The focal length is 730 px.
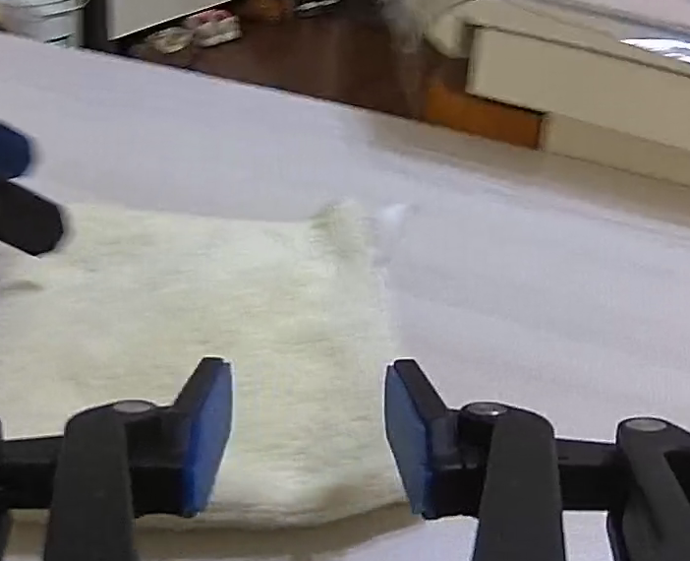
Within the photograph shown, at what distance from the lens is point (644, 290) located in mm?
305

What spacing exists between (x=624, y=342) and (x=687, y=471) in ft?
0.659

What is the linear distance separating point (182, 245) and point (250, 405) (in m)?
0.090

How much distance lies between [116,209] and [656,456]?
256 mm

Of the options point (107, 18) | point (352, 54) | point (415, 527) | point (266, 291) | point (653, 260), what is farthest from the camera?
point (352, 54)

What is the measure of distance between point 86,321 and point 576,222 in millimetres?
238

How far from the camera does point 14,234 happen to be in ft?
0.723

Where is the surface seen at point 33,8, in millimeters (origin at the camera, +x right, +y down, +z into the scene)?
(-924, -797, 1929)

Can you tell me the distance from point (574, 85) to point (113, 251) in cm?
26.3

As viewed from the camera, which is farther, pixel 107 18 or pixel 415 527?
pixel 107 18

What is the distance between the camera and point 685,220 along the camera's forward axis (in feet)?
1.187

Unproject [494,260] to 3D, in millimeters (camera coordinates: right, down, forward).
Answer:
(66, -8, 318)

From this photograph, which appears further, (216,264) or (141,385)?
(216,264)

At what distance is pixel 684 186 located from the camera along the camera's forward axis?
39.8 cm

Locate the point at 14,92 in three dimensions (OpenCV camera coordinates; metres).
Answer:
(-0.219, -0.122, 0.438)

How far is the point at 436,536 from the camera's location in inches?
7.60

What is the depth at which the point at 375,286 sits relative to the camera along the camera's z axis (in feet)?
0.877

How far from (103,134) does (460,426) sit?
1.132 feet

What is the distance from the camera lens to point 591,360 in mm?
262

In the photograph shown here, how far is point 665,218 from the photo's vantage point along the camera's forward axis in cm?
36.3

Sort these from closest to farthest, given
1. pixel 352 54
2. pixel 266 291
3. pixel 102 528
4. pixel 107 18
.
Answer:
pixel 102 528 → pixel 266 291 → pixel 107 18 → pixel 352 54

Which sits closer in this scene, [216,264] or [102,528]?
[102,528]

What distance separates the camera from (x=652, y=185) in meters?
0.399
